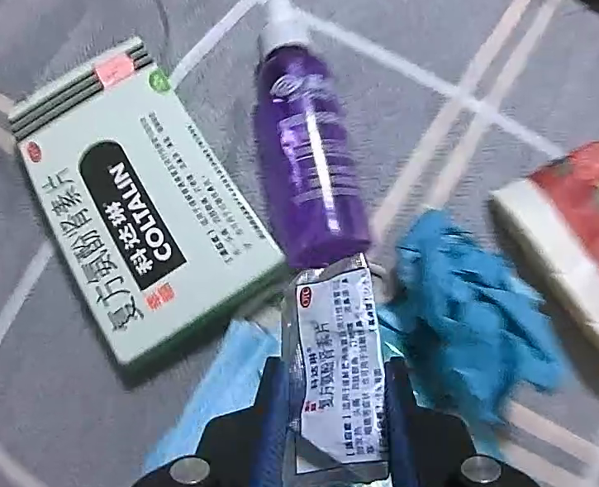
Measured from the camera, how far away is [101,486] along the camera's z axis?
0.551 ft

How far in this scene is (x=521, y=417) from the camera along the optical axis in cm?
17.7

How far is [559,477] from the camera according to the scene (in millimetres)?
169

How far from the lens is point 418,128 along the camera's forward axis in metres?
0.22

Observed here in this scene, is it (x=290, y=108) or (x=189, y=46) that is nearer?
(x=290, y=108)

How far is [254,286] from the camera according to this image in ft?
0.58

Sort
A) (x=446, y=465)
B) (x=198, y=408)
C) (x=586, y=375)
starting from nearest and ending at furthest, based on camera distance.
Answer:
(x=446, y=465) → (x=198, y=408) → (x=586, y=375)

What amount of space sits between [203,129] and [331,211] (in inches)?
2.97

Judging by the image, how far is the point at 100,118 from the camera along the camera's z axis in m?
0.20

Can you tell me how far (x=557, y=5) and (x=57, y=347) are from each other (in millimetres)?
306

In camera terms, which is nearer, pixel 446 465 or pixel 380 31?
pixel 446 465

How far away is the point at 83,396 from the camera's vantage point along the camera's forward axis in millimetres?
179

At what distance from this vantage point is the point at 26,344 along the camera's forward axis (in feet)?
0.60

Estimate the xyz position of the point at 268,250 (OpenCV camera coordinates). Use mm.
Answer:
(-11, 2, 178)

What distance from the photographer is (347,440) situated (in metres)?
0.11

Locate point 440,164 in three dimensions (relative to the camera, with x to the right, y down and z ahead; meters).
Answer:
(0.061, -0.034, 0.212)

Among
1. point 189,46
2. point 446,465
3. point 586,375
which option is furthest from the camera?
point 189,46

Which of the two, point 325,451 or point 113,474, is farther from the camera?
point 113,474

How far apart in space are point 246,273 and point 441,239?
0.07m

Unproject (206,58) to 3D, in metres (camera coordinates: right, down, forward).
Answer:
(-0.045, -0.087, 0.227)

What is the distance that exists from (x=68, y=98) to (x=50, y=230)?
5.7 centimetres

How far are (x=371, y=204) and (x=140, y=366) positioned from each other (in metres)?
0.11

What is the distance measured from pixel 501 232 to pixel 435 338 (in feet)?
0.22
